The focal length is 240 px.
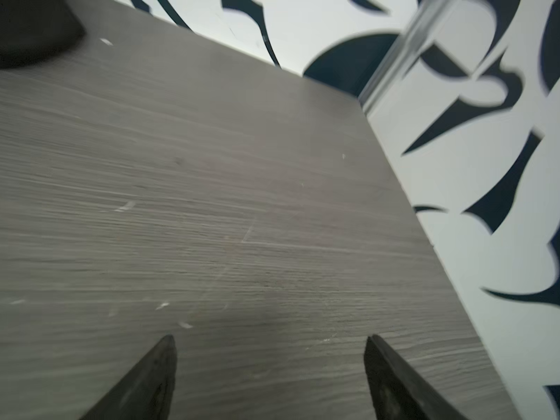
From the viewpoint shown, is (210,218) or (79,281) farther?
(210,218)

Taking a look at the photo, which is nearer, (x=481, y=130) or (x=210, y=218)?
(x=210, y=218)

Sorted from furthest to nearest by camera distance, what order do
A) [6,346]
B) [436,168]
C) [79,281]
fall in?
1. [436,168]
2. [79,281]
3. [6,346]

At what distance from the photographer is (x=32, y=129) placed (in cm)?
17.1

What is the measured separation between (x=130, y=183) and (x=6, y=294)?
0.089m

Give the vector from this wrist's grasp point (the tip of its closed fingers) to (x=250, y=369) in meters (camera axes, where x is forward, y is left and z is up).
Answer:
(0.047, 0.015, -0.039)

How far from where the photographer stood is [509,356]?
0.832ft

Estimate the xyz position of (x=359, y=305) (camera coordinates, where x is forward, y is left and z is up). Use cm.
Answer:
(20.0, -6.7, -7.6)

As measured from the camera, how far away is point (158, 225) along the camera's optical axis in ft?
0.551

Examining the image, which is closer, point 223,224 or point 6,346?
point 6,346

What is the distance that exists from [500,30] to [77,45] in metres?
0.524

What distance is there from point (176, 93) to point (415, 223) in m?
0.322

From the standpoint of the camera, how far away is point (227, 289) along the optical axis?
162 millimetres

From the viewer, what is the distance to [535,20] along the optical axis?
297 millimetres

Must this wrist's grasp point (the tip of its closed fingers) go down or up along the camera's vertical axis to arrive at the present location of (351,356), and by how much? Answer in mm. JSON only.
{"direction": "down", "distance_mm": 49}

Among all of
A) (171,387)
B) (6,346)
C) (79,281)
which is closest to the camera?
(171,387)

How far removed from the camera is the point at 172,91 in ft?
0.847

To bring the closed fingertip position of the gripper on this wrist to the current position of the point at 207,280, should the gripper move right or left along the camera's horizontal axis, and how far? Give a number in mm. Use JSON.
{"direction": "left", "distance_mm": 47}

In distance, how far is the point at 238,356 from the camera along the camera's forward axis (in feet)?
0.468

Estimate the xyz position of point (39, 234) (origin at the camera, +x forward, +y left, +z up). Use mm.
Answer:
(137, 144, -14)

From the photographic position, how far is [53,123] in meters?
0.180

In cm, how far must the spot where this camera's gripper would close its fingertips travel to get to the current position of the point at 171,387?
3.9

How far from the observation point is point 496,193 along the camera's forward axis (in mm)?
312

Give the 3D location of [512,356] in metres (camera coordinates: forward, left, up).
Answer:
(0.254, -0.247, -0.146)

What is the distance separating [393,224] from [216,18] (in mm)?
393
